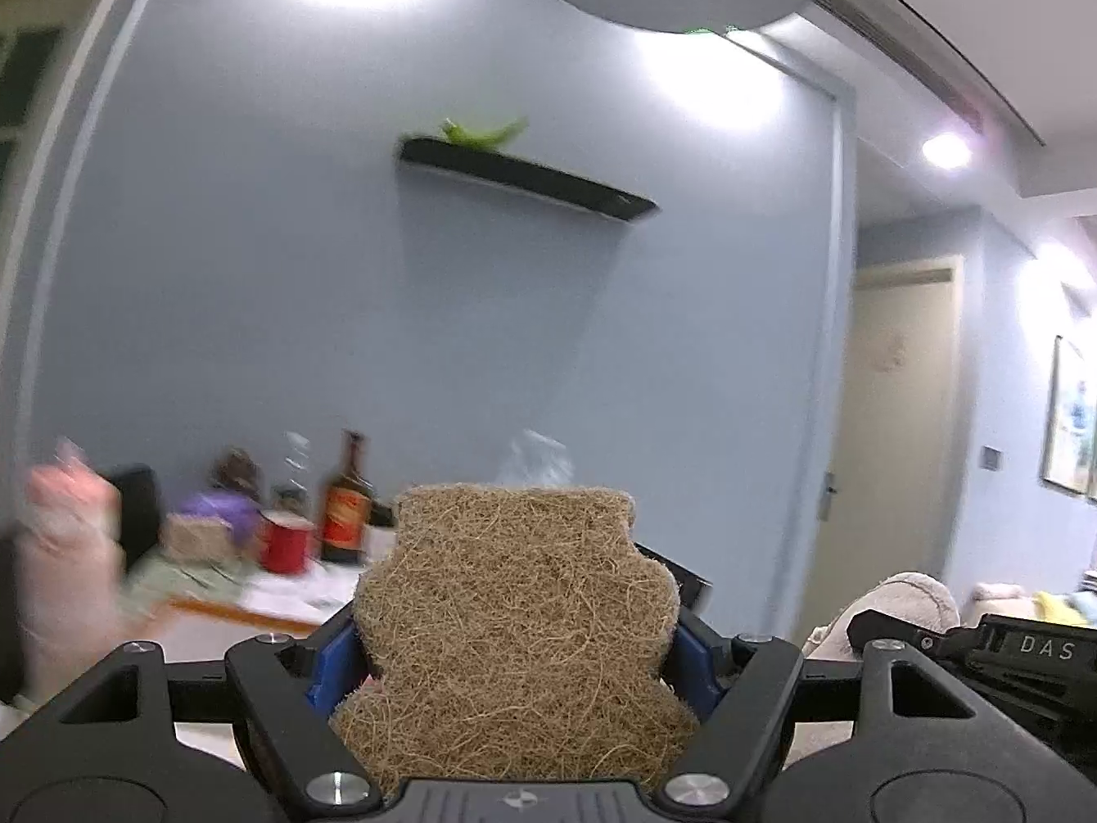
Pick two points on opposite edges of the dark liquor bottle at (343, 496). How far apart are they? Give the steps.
Actual span ≈ 9.5 cm
Endpoints: (322, 492), (371, 502)
Span in the image = √((371 − 322)² + (502 − 492)²) = 50 px
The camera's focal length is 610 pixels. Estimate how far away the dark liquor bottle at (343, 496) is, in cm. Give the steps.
Distance from the camera = focal length × actual span / span in the image = 610 × 9.5 / 50 = 115.9 cm
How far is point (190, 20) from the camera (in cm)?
101.0
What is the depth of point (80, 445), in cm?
108.6
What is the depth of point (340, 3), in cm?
111.2
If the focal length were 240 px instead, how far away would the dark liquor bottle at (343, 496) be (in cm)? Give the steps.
Distance from the camera = focal length × actual span / span in the image = 240 × 9.5 / 50 = 45.6 cm
